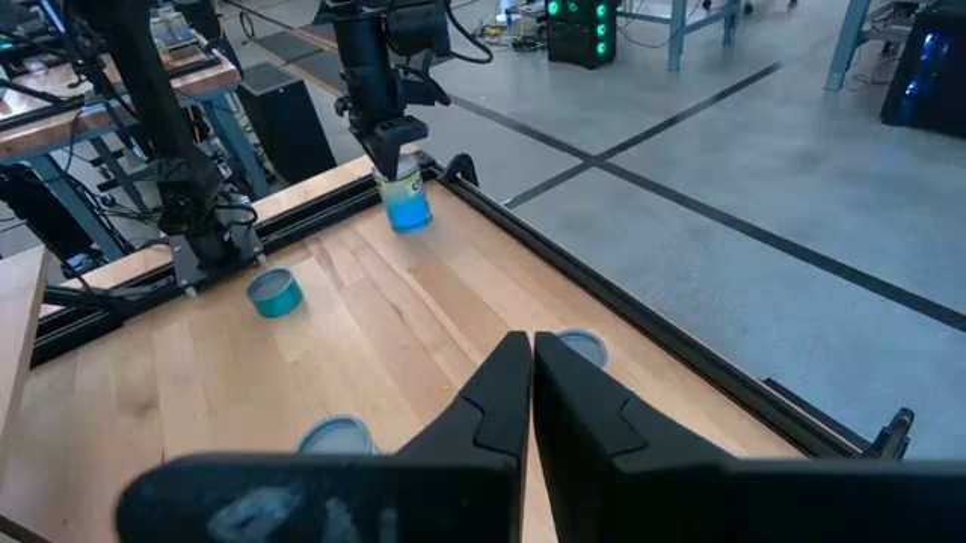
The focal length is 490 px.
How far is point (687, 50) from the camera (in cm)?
351.8
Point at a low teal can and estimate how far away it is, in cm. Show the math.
Position in the image: (273, 293)
Opposite edges: (253, 304), (296, 282)
Apparent span = √((296 − 253)² + (304 − 282)²) = 48 px
Real span ≈ 6.0 cm
Distance = focal length × real span ÷ apparent span = 490 × 6.0 ÷ 48 = 61.2 cm
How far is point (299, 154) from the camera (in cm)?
256.1
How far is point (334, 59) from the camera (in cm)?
461.1
